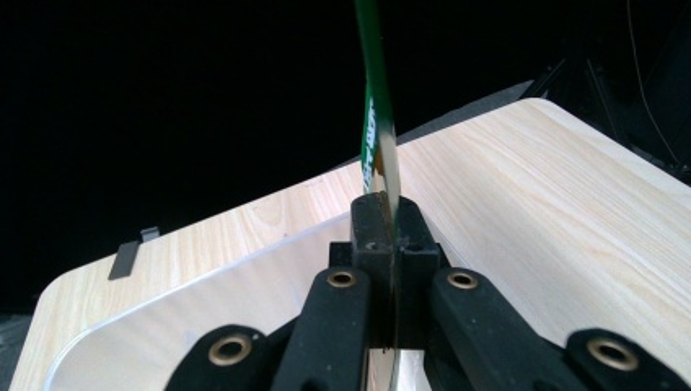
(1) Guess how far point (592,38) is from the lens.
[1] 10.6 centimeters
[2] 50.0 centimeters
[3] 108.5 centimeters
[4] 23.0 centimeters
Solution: [3] 108.5 centimeters
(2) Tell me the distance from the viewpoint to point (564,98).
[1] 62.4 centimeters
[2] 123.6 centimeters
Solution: [2] 123.6 centimeters
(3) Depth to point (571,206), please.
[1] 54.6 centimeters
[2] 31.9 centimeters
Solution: [2] 31.9 centimeters
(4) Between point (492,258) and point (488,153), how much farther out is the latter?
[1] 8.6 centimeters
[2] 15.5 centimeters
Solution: [1] 8.6 centimeters
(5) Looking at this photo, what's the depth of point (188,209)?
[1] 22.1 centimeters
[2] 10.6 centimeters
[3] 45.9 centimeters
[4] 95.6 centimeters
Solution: [4] 95.6 centimeters
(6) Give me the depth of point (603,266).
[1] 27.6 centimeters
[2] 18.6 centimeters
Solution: [1] 27.6 centimeters
